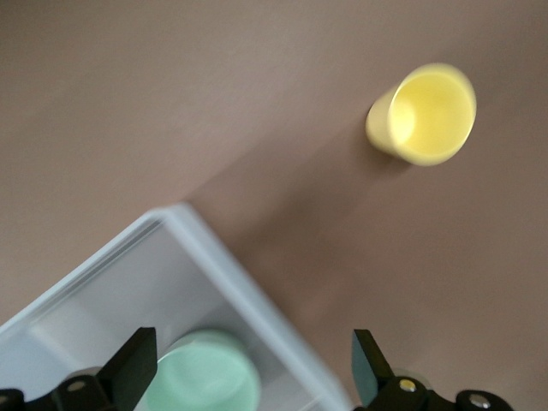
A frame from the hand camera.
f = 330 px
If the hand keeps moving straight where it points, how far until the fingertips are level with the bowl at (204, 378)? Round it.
Roughly 21 centimetres

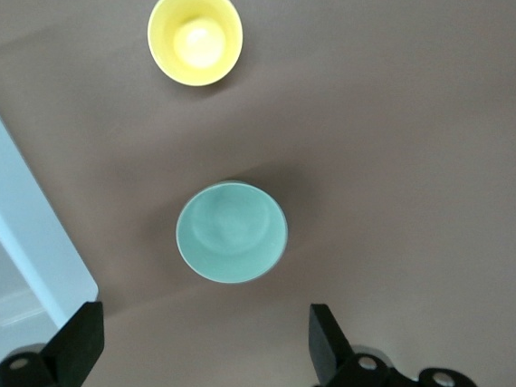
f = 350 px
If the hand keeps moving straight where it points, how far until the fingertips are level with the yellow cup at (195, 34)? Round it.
Roughly 19 centimetres

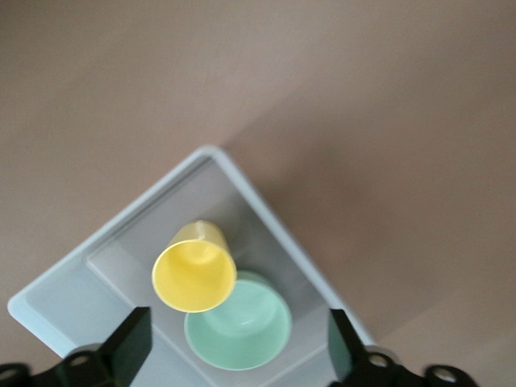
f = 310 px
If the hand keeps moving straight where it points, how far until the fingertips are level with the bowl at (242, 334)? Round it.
Roughly 22 centimetres

